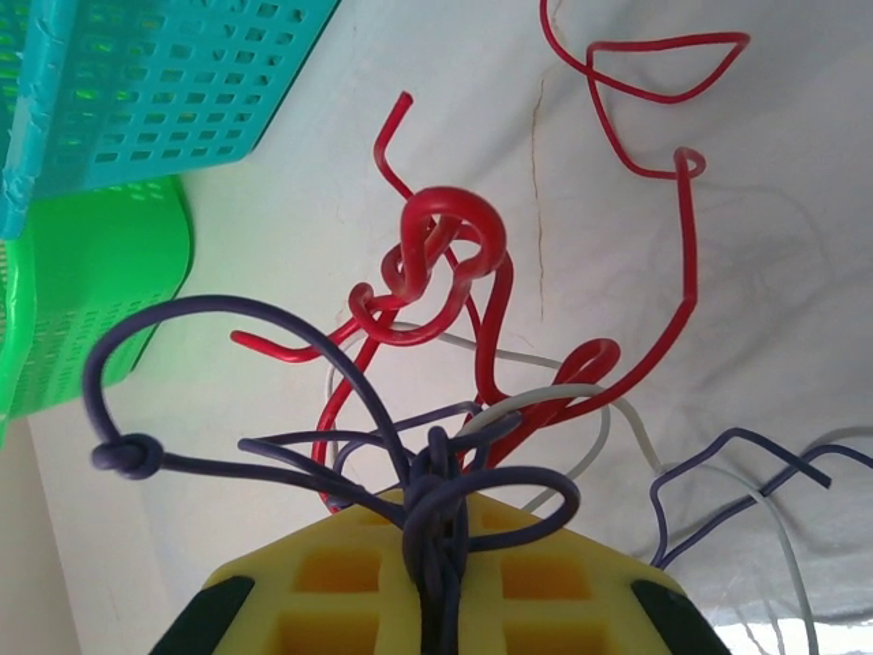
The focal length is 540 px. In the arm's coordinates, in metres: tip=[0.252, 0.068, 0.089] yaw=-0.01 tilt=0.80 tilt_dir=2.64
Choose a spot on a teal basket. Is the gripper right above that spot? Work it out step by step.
Teal basket: pixel (150, 82)
Going straight down, the gripper lands at: (627, 423)
Offset right in the picture ≈ -0.146 m
Offset up in the picture ≈ 0.108 m
Picture right, in the arm's axes = (cos(yaw), sin(yaw)) = (cos(-0.01), sin(-0.01)) = (1.000, -0.010)
Picture up, in the arm's axes = (-sin(yaw), cos(yaw)) = (0.010, 1.000)
Move = offset right × picture right + offset up × picture up = -0.146 × (1.000, -0.010) + 0.108 × (0.010, 1.000) = (-0.145, 0.109) m
Target = tip + move = (0.252, 0.068) + (-0.145, 0.109) = (0.107, 0.177) m
Length of the move = √((-0.145)² + 0.109²) = 0.181 m
Lined up (within 0.02 m)? 0.181 ≥ 0.02, so no
